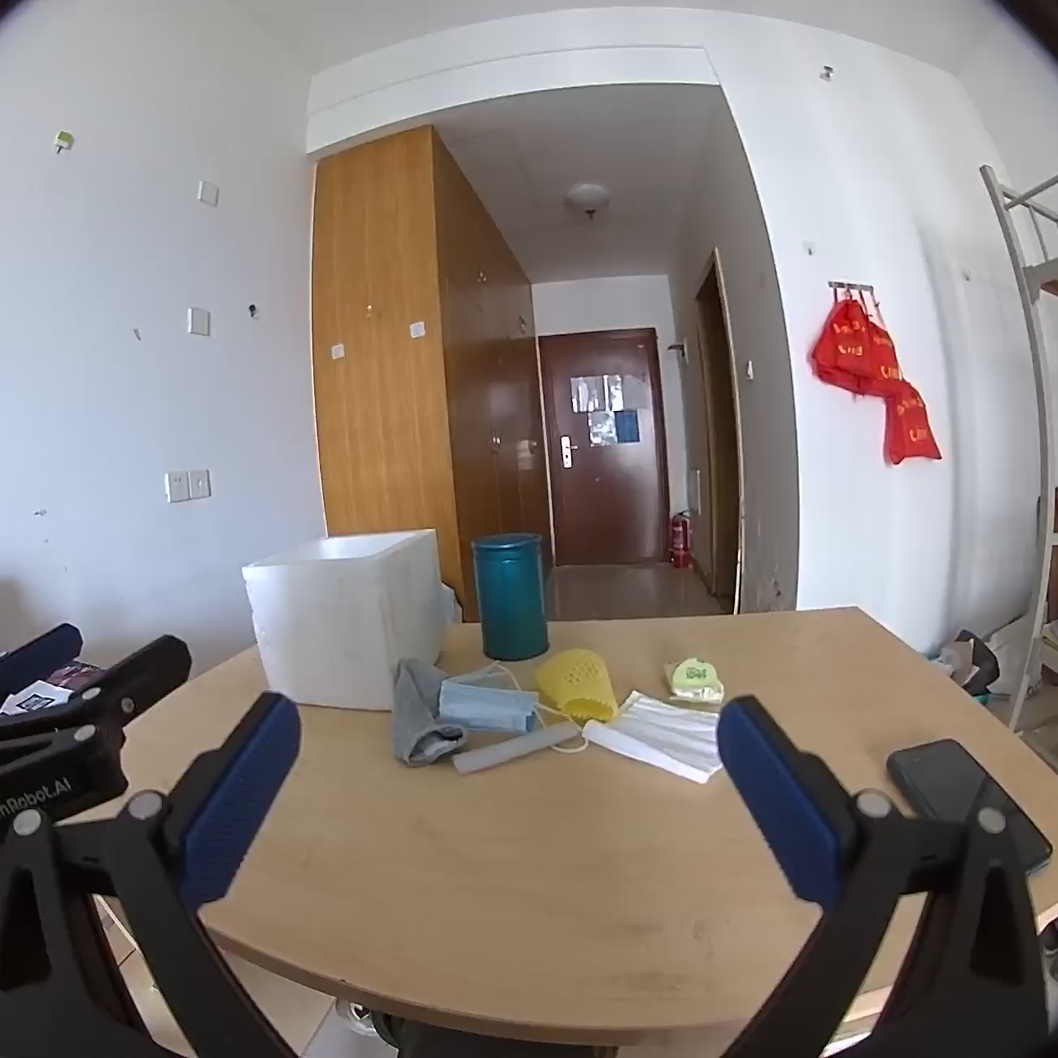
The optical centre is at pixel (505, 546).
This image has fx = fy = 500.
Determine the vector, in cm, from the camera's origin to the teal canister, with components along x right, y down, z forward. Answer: [0.1, 0.7, 58.7]
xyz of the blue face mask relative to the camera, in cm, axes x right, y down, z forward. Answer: [-2.3, 12.6, 42.1]
